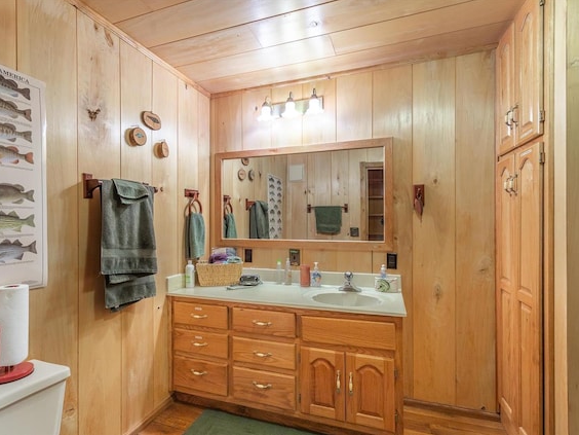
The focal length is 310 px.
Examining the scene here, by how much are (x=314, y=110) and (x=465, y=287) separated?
1.58m

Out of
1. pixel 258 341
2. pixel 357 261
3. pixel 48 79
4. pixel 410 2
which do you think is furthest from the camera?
pixel 357 261

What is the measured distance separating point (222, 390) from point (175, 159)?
157cm

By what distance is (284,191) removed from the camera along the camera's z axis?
242cm

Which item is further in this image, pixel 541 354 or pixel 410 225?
pixel 410 225

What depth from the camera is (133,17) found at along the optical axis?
63.4 inches

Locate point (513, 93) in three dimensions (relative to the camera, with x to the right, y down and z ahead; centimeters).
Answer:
(123, -68, 175)

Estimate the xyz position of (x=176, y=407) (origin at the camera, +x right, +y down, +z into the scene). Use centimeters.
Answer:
(-77, 129, 207)

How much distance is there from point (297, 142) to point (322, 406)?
70.3 inches

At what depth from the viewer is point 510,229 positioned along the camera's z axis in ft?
5.84

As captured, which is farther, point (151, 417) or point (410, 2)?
point (151, 417)

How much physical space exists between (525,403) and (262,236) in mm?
1827

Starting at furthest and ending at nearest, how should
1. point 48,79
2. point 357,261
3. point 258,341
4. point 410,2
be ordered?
point 357,261
point 258,341
point 410,2
point 48,79

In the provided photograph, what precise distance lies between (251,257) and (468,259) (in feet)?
5.09

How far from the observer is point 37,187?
4.18 ft

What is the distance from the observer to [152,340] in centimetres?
195

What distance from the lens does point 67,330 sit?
1.42 meters

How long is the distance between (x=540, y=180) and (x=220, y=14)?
1760 mm

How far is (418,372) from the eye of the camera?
2134 mm

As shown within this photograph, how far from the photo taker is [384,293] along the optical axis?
210 cm

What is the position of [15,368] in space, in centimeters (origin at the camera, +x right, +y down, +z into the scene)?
(-99, 55, 108)

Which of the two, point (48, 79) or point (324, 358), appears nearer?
point (48, 79)

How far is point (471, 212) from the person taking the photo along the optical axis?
207cm
